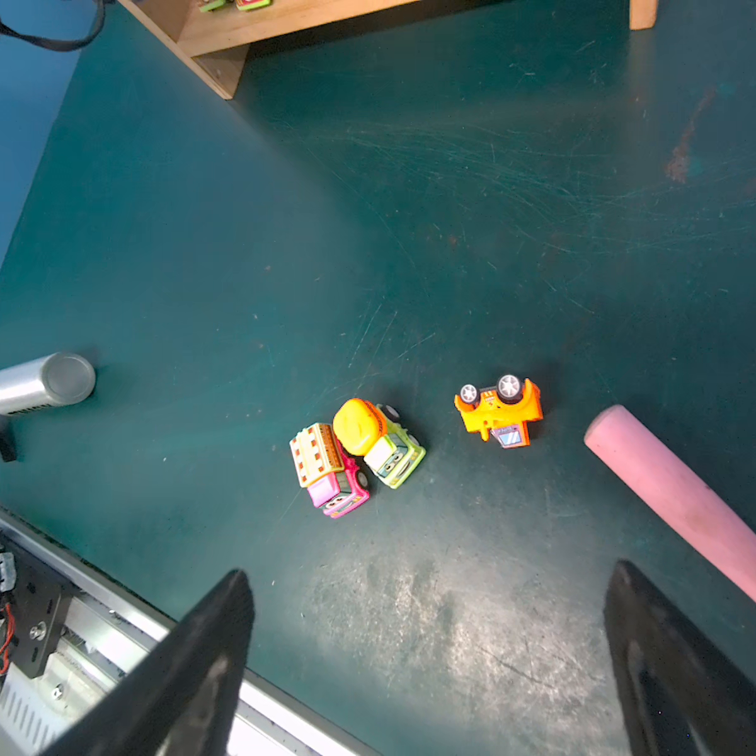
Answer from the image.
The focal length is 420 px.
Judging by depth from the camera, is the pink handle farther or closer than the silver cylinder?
Closer
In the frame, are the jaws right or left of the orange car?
Left
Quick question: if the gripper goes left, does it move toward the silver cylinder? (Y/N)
Y
